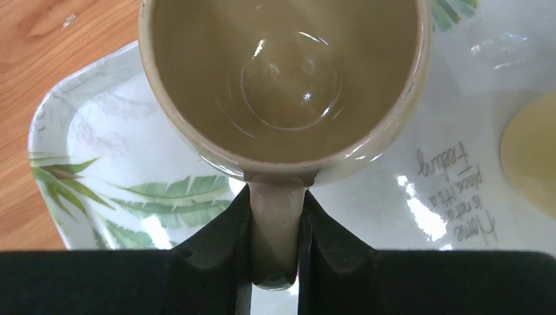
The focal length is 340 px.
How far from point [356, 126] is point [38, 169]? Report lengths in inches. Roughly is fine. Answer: 7 inches.
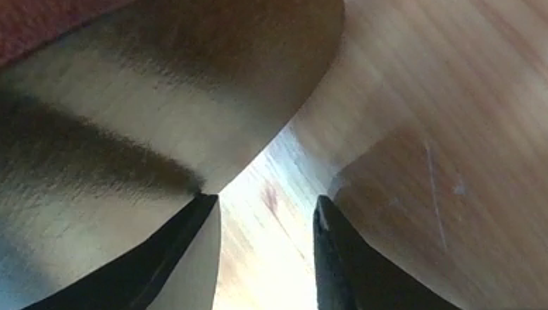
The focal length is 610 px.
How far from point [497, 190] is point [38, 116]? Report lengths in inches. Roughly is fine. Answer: 3 inches.
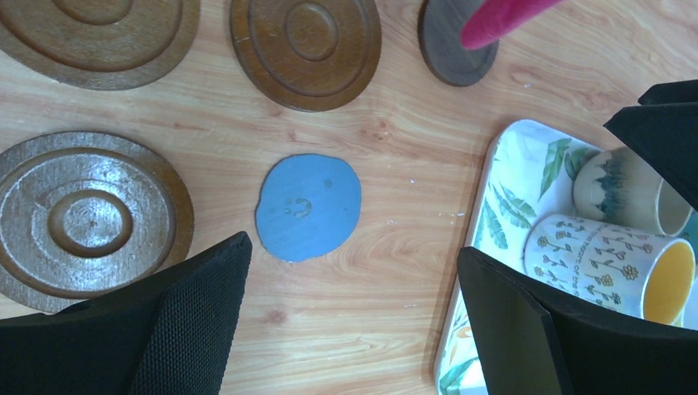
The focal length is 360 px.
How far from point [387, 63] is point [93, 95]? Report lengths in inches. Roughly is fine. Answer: 8 inches.
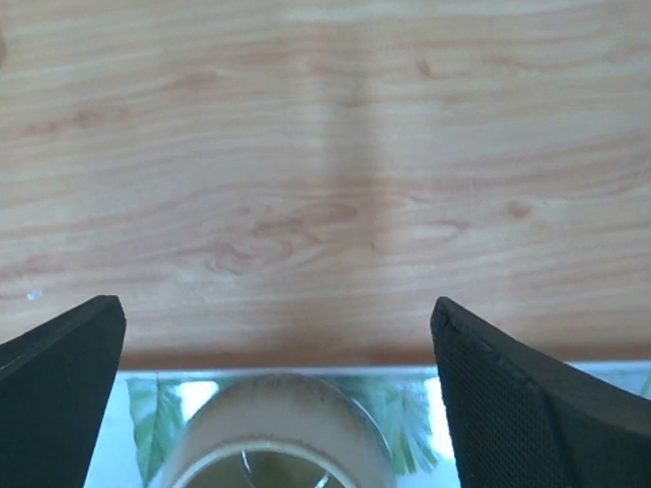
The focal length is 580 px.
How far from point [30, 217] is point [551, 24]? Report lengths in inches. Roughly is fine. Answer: 11 inches.
